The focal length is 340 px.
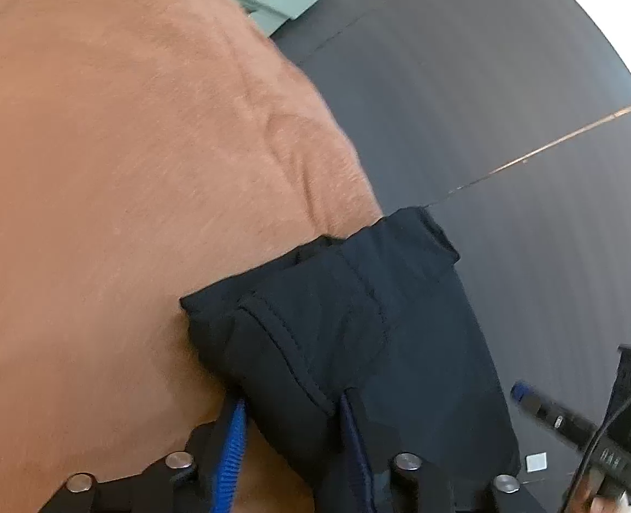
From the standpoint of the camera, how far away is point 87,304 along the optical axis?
9.9 centimetres

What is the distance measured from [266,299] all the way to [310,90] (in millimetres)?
275

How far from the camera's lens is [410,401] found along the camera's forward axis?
167 mm

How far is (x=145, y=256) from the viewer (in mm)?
124

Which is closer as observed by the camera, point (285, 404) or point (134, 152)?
point (285, 404)

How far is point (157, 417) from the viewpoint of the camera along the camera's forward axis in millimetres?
100

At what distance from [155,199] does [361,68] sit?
109.4 cm

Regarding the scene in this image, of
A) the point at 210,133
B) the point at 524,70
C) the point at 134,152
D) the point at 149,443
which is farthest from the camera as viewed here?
the point at 524,70

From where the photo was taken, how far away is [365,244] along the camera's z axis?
19.7 centimetres

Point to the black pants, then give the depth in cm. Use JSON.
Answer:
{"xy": [358, 334], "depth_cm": 15.8}

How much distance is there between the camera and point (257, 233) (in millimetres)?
176

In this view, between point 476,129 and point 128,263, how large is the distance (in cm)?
100.5

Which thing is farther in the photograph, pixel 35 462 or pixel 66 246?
pixel 66 246

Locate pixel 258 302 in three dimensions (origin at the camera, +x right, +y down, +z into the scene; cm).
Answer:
(-2.1, 1.7, 12.3)

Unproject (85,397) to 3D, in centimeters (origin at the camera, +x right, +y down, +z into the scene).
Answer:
(-7.5, 4.4, 8.5)

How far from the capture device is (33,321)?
8.2 centimetres

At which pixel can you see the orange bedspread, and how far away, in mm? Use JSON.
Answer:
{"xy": [58, 192], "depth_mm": 104}

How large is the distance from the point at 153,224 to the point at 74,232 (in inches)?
1.41

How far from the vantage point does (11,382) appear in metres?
0.07
